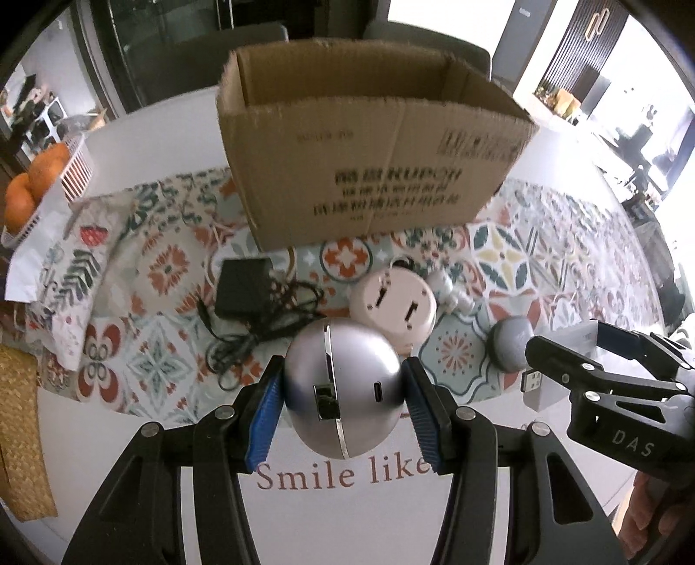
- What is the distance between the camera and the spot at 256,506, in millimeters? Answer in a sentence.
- Measured from the camera, the spot at 256,506 is 166 millimeters away.
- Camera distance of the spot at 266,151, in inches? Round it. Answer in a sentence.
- From the viewpoint of this photo, the spot at 266,151 is 5 inches away.
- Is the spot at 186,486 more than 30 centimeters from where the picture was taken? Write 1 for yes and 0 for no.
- 0
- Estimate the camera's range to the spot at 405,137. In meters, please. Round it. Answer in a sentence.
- The spot at 405,137 has a depth from the camera of 0.14 meters.
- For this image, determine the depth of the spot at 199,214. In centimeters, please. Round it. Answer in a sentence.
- Measured from the camera, the spot at 199,214 is 26 centimeters away.
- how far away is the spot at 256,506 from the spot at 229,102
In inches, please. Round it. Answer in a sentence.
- The segment joining the spot at 229,102 and the spot at 256,506 has a length of 12 inches.
